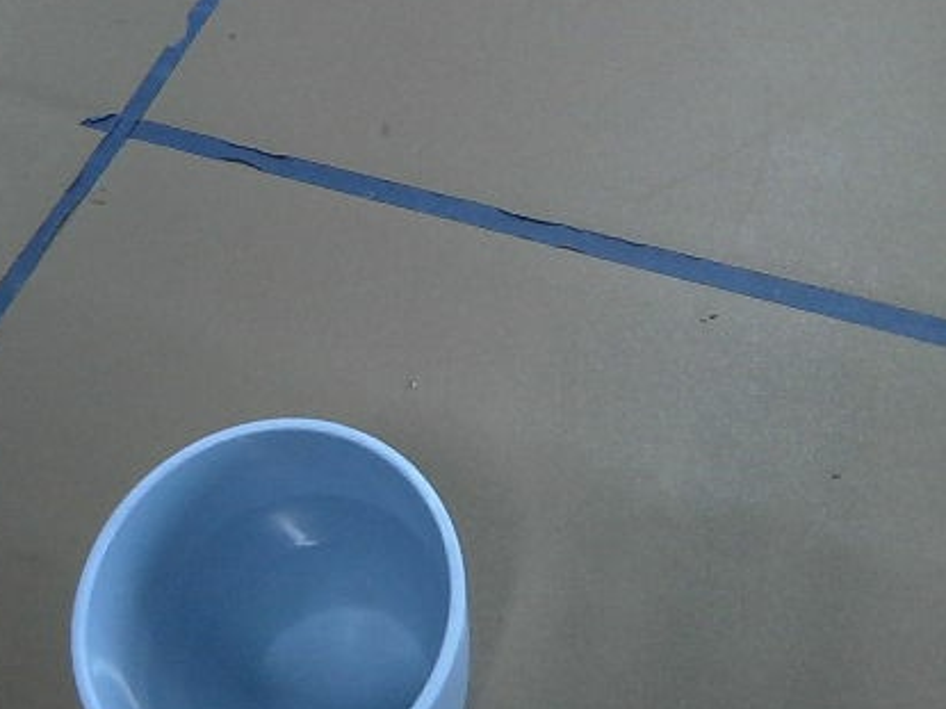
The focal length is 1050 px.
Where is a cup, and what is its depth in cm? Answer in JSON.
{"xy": [270, 639], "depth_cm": 28.2}
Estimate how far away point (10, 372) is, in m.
0.369
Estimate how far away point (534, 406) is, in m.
0.337
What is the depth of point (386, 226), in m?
0.380
